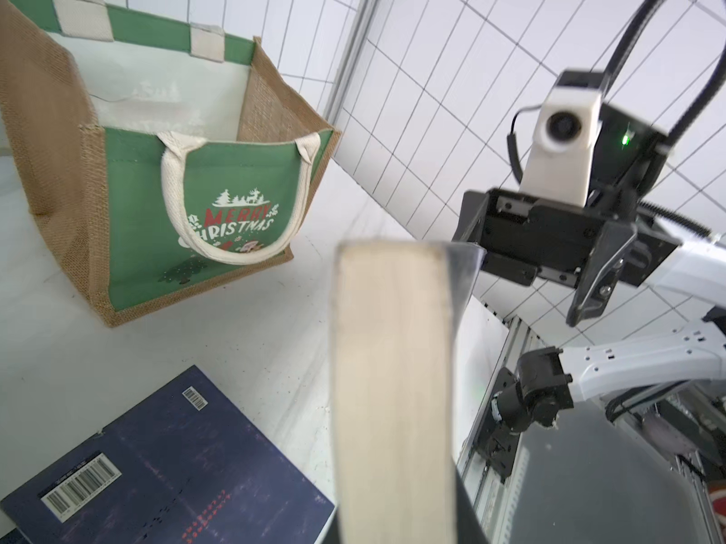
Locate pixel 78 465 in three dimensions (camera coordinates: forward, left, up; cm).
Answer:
(27.9, 22.8, -14.7)

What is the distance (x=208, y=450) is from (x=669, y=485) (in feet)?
2.954

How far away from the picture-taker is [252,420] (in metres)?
0.368

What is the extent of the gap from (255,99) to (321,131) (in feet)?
0.489

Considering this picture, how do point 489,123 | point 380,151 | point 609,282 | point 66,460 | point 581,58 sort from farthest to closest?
point 380,151 > point 489,123 > point 581,58 > point 66,460 > point 609,282

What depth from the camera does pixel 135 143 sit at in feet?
0.813

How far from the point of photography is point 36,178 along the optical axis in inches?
14.76

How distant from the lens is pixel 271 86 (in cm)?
43.1

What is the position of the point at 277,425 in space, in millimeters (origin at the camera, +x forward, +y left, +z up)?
(375, 97, -170)

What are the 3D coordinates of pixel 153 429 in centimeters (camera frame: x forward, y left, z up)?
(31.0, 19.1, -13.7)

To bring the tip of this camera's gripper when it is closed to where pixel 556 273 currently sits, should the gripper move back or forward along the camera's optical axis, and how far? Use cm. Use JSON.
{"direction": "forward", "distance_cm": 14.2}

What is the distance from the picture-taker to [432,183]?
78.2cm

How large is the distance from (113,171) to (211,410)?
0.730 feet

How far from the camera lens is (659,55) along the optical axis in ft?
1.524

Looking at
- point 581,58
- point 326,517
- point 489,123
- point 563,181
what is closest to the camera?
point 563,181

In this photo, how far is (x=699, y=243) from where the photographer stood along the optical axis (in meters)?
0.278

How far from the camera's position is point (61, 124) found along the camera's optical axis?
0.901ft

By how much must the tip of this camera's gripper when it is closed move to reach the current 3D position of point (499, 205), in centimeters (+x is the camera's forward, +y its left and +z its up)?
(14.7, -10.2, 10.3)

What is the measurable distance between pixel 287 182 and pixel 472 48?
0.541 metres

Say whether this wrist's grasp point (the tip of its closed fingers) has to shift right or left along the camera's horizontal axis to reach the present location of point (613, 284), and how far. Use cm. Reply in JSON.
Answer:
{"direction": "right", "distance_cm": 15.6}

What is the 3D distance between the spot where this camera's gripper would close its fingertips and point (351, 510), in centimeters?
4.4

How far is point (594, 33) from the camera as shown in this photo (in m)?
0.509

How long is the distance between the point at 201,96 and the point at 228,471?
1.395 ft

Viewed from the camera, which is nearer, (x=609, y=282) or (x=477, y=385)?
(x=609, y=282)

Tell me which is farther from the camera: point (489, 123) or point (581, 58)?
point (489, 123)

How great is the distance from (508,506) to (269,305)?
44.5 cm
